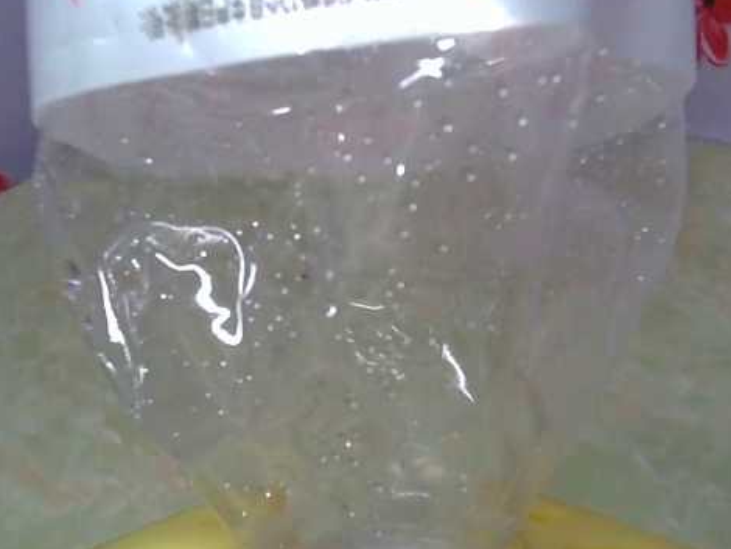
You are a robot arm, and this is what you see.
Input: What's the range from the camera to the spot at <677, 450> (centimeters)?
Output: Around 30.6 cm.
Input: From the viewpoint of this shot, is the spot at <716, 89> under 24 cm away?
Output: No.
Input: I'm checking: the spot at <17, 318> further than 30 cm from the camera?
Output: Yes.
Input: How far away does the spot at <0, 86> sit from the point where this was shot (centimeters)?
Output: Around 67.7 cm.
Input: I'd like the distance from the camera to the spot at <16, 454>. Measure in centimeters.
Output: Around 35.6 cm.
